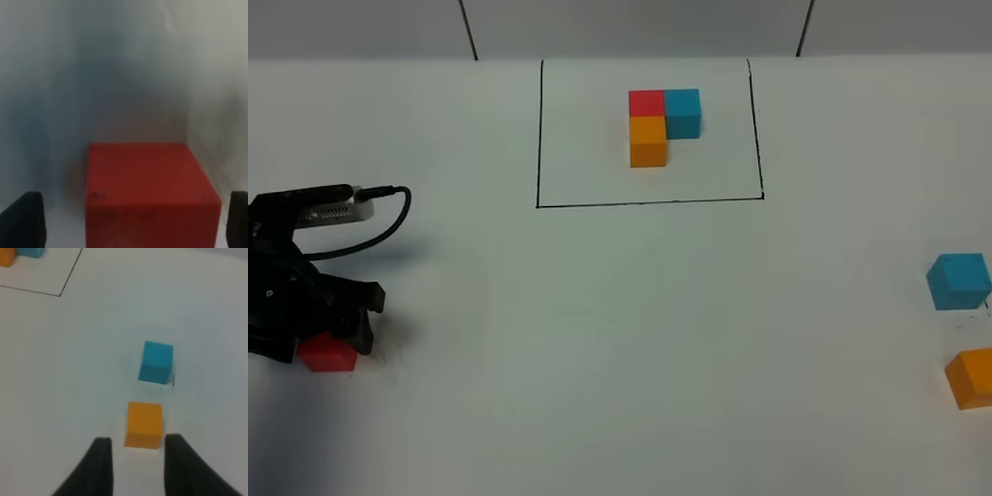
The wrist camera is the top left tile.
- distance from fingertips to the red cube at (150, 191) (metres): 0.023
